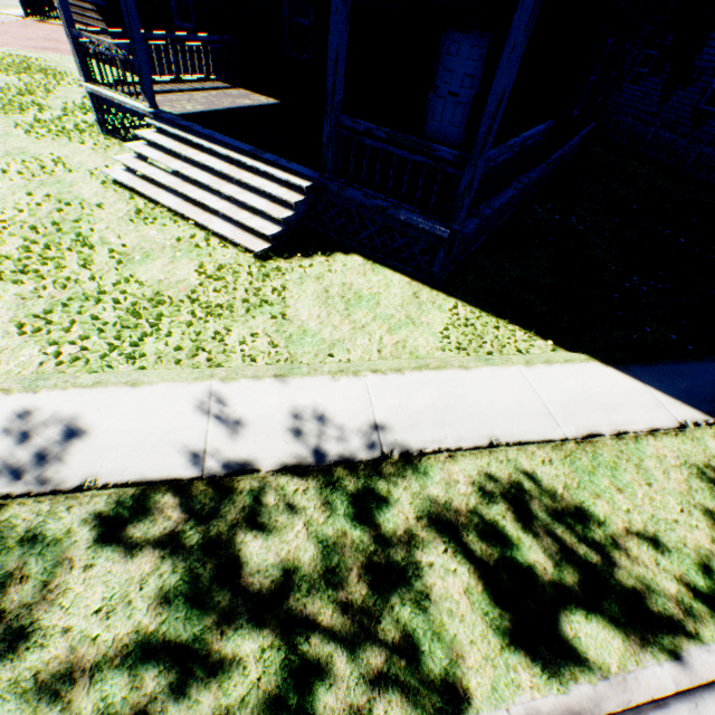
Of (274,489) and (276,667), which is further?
(274,489)

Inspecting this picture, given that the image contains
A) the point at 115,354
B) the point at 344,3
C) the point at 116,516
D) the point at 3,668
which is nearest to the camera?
the point at 3,668

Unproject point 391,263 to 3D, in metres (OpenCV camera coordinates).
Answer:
(0.63, -1.74, 6.61)

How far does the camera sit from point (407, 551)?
3.09 meters

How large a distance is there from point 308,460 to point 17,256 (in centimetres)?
561

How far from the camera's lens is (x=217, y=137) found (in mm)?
7184

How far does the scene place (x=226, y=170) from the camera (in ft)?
22.4

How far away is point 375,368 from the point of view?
4586 mm

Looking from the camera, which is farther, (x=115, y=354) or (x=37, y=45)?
(x=37, y=45)

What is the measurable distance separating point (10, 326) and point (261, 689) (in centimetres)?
491

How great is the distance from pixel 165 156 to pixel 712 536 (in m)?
10.3

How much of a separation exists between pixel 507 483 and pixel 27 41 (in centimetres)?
2654

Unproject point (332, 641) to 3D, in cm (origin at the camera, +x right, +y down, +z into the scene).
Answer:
(-18, 206, 259)

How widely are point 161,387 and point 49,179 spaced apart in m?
6.61

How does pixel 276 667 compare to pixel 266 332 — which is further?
pixel 266 332

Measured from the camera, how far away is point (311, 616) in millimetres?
2678

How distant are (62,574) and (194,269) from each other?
4.27m

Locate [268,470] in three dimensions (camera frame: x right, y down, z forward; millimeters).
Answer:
(-854, 1091, 3439)

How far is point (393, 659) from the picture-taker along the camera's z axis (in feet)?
8.41

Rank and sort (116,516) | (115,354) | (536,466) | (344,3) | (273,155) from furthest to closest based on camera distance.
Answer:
(273,155) → (344,3) → (115,354) → (536,466) → (116,516)

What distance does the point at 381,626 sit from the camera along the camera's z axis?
2691 millimetres

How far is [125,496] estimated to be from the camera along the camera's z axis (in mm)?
3098

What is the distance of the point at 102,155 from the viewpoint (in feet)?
27.9
